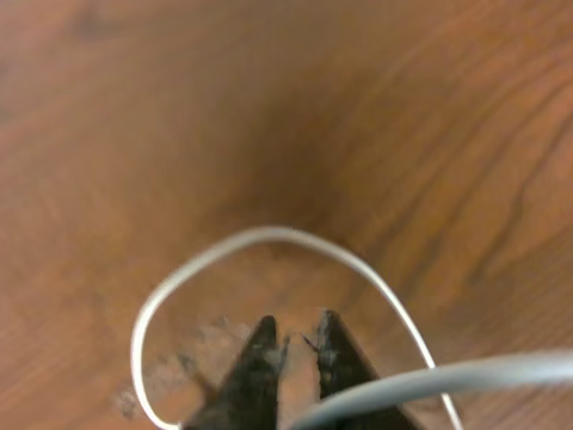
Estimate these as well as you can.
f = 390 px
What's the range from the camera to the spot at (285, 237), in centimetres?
Close to 20.6 cm.
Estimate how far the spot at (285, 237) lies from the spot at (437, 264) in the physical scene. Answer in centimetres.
Roughly 7.8 cm in a straight line.
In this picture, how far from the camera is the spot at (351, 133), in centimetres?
Estimated at 21.3 cm.
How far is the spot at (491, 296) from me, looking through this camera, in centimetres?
The depth is 18.4 cm.
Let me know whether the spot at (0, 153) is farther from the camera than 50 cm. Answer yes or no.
no
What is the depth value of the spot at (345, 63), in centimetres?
The camera is 22.2 cm from the spot at (345, 63).
